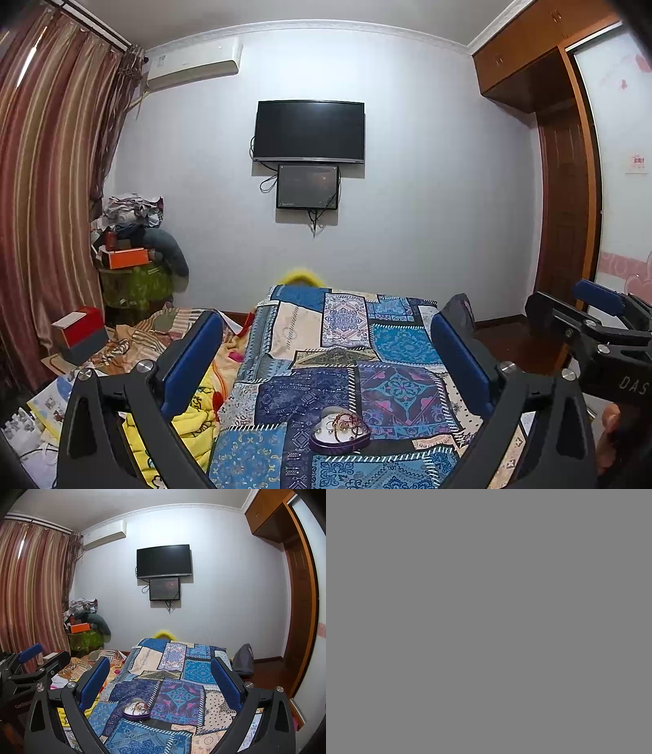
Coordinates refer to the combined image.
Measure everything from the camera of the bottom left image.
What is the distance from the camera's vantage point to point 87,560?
1792 mm

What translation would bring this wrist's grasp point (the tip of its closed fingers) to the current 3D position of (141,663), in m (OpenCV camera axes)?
(-0.119, 0.233, 0.688)

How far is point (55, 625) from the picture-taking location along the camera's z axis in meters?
1.434

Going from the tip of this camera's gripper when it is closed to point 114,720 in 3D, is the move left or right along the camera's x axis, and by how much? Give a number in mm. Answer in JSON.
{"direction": "left", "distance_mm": 156}

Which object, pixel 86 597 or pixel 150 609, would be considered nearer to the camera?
pixel 150 609

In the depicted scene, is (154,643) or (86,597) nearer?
(154,643)

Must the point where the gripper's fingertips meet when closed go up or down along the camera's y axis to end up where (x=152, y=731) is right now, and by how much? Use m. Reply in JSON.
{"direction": "down", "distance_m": 0.303}

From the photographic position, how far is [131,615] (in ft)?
5.855

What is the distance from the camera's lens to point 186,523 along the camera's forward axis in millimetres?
1356

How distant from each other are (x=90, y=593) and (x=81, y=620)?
59.2cm

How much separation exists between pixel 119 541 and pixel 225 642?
219.5 centimetres

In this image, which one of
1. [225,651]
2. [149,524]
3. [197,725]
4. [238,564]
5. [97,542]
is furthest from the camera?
[97,542]

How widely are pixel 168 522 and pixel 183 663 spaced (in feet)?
6.083

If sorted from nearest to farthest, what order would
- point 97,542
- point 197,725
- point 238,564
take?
point 197,725, point 238,564, point 97,542

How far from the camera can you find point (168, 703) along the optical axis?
16.46 inches

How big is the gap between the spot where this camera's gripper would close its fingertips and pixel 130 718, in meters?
0.358

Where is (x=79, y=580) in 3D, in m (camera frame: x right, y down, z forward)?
(-1.460, -0.792, 1.892)

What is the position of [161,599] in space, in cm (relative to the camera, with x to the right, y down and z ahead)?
(3.4, -30.5, 158.4)

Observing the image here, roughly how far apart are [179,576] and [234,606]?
84.0cm

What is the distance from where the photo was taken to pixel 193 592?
1.547m

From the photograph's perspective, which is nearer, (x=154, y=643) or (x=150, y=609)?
(x=154, y=643)

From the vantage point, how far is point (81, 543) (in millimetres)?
1717

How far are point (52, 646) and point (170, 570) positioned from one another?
6.571 ft

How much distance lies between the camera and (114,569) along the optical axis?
67.50 inches

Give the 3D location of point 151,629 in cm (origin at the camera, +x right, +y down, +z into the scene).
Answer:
(-9.9, 7.7, 176.2)

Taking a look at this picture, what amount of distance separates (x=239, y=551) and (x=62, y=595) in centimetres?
286.9

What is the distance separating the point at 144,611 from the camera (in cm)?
173.2
